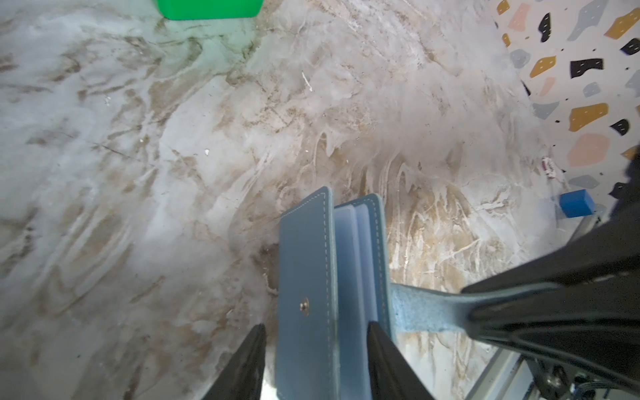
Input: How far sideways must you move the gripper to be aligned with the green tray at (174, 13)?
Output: Left by 0.099 m
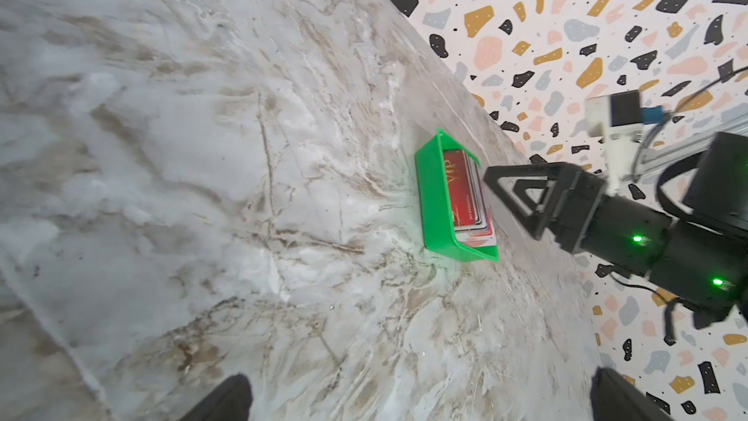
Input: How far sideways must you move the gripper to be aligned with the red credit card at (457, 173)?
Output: Right by 0.043 m
